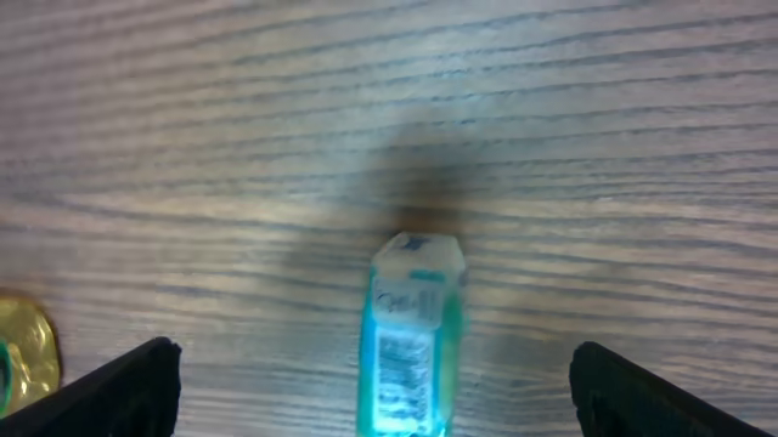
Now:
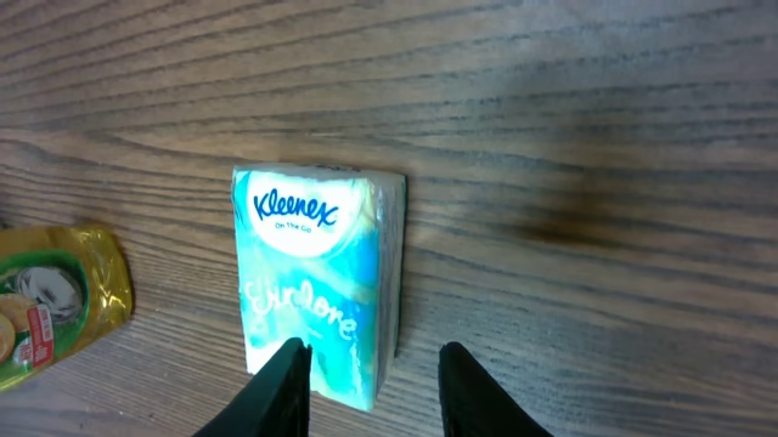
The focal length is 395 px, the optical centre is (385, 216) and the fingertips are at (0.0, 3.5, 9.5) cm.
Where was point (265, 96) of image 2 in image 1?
[242, 160]
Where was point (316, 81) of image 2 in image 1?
[295, 150]
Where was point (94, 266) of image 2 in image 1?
[13, 343]
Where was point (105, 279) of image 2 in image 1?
[25, 357]
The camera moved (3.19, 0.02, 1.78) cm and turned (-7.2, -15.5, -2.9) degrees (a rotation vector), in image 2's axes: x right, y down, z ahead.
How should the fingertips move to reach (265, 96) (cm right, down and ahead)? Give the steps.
In image 1: (242, 160)
Lens distortion: small
Without the rotation = (242, 160) rotated by (7.2, 15.5, 2.9) degrees = (357, 108)
Disparity in x = 357 - 265 = 92 px
Pixels from centre = 357 - 385 = -28 px
Depth = (focal length × move right - pixels from centre × move ahead) / disparity = (395 × 3.19 - (-28) × 1.78) / 92 = (1260.05 - (-49.84)) / 92 = 1309.89 / 92 = 14.2 cm
Right of the camera = (x - centre x) × depth / focal length = (265 - 385) × 14.2 / 395 = -4.3 cm
Down from the camera = (y - centre y) × depth / focal length = (96 - 216) × 14.2 / 395 = -4.3 cm
From the fingertips = (right, down, depth) - fingertips = (-4.3, -4.3, 14.2) - (0.0, 3.5, 9.5) = (-4.3, -7.8, 4.7) cm
Between the fingers? no
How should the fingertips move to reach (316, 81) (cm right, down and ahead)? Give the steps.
In image 1: (295, 150)
Lens distortion: small
Without the rotation = (295, 150) rotated by (7.2, 15.5, 2.9) degrees = (407, 98)
Disparity in x = 407 - 316 = 91 px
Pixels from centre = 407 - 385 = 22 px
Depth = (focal length × move right - pixels from centre × move ahead) / disparity = (395 × 3.19 - 22 × 1.78) / 91 = (1260.05 - 39.16) / 91 = 1220.89 / 91 = 13.4 cm
Right of the camera = (x - centre x) × depth / focal length = (316 - 385) × 13.4 / 395 = -2.3 cm
Down from the camera = (y - centre y) × depth / focal length = (81 - 216) × 13.4 / 395 = -4.6 cm
From the fingertips = (right, down, depth) - fingertips = (-2.3, -4.6, 13.4) - (0.0, 3.5, 9.5) = (-2.3, -8.1, 3.9) cm
Between the fingers? no
